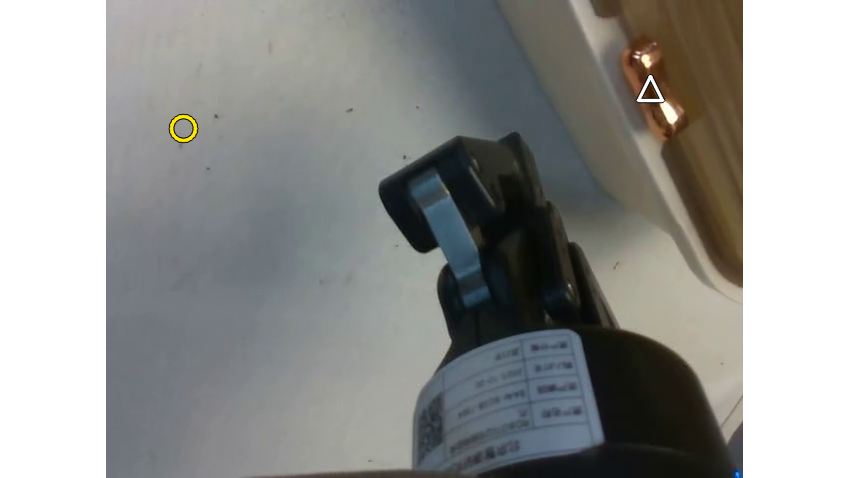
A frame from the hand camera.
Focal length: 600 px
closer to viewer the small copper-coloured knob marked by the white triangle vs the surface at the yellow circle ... small copper-coloured knob marked by the white triangle
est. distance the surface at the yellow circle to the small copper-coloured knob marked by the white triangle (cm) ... 24.2
